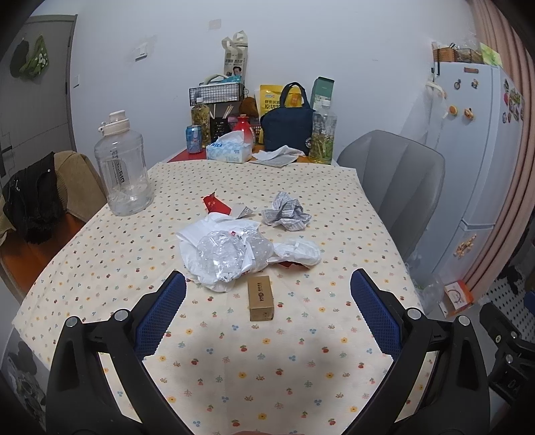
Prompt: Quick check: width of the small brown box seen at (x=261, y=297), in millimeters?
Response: I'd estimate 27 millimeters.

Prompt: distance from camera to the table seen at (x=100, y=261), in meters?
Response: About 0.263 meters.

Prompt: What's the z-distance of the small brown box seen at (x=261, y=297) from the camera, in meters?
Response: Roughly 0.210 meters.

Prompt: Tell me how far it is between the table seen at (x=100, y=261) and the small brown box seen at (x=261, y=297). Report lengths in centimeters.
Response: My estimate is 28.6 centimeters.

